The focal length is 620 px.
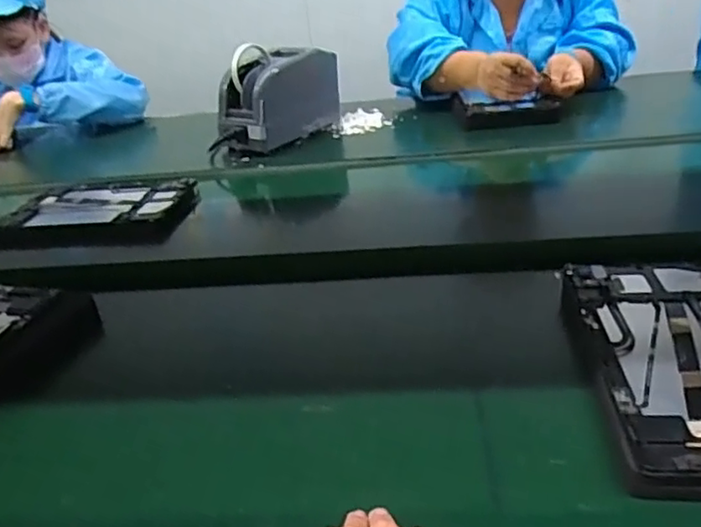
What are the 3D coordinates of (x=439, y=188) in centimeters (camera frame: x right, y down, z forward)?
(18.7, -15.7, 130.1)

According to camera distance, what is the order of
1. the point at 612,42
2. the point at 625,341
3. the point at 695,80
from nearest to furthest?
the point at 625,341, the point at 612,42, the point at 695,80

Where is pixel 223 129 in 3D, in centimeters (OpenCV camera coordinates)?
(-19.9, -21.0, 97.3)

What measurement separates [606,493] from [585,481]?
0.54 inches

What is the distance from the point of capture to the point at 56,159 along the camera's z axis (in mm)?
1240

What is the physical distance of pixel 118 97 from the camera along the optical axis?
1.17 m

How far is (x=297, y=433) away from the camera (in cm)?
44.0

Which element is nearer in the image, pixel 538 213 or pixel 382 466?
pixel 382 466

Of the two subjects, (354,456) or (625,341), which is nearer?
(354,456)

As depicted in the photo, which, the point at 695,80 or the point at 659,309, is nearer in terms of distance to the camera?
the point at 659,309

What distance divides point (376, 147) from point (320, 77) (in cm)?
16.7

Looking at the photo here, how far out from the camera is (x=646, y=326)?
47.7 centimetres

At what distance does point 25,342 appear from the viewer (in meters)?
0.55

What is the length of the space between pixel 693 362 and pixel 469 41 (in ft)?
2.78

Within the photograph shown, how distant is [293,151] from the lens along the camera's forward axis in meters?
1.03

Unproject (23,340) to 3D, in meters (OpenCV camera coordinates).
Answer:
(-0.292, 0.069, 0.554)

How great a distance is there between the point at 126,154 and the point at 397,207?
56.2 centimetres

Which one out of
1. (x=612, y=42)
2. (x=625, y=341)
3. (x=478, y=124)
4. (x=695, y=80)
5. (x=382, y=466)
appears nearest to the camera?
(x=382, y=466)

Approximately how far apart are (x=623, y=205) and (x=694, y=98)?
0.25 m

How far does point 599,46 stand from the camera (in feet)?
3.54

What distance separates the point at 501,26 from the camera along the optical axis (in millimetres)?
1124

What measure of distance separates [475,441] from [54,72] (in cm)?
131.4

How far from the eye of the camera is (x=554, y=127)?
3.276ft
